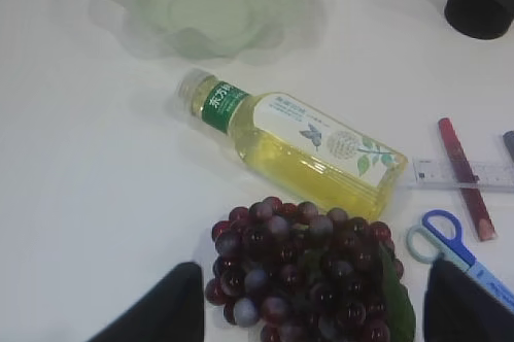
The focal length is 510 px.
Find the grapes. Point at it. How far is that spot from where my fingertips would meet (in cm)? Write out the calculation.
Where the fingertips would meet: at (315, 296), depth ≈ 12.0 cm
Grapes: at (305, 282), depth ≈ 34.4 cm
Forward = object depth - fingertip depth = 34.4 - 12.0 = 22.4 cm
Right of the fingertips ≈ -0.2 cm
Down from the fingertips ≈ 5.0 cm
Total distance = √(forward² + right² + down²) = √(22.4² + (-0.2)² + 5.0²) = 23.0 cm
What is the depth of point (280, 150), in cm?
40.1
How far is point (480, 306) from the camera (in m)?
0.10
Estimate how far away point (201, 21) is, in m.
0.55
